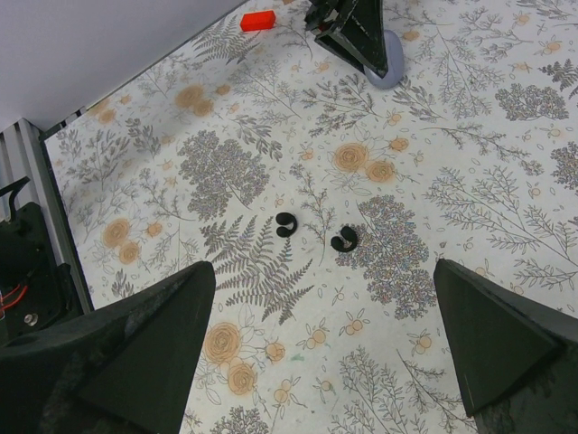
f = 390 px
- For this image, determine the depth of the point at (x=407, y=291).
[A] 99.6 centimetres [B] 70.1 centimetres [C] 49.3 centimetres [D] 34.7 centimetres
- D
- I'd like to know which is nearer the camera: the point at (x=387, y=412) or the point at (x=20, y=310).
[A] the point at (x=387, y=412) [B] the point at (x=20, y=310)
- A
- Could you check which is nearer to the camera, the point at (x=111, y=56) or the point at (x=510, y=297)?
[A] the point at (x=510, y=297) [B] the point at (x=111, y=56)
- A
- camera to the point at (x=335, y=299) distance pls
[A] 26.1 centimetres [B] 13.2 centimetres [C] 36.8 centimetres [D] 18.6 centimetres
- C
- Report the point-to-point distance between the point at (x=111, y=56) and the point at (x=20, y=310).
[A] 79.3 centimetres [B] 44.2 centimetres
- B
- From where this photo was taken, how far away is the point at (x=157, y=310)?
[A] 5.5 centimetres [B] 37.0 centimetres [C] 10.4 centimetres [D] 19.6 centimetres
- C
